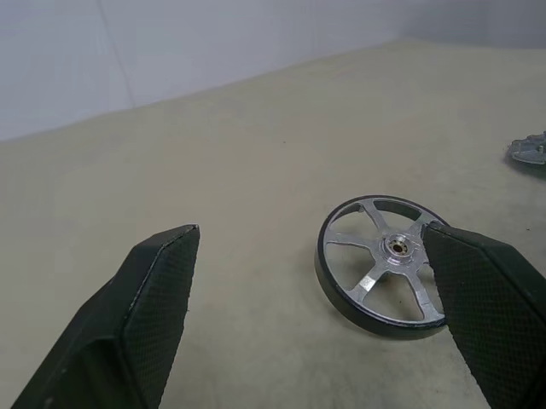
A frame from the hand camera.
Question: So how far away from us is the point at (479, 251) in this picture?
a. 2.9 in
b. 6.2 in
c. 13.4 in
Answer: a. 2.9 in

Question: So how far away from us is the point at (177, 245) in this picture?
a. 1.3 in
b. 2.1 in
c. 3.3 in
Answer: c. 3.3 in

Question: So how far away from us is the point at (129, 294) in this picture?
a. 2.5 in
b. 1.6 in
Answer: a. 2.5 in

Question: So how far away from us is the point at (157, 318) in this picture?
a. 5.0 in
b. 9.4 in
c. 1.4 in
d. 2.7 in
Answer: d. 2.7 in

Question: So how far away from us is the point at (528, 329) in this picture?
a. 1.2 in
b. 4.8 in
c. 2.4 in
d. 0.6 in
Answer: c. 2.4 in

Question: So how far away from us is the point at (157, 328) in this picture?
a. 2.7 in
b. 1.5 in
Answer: a. 2.7 in

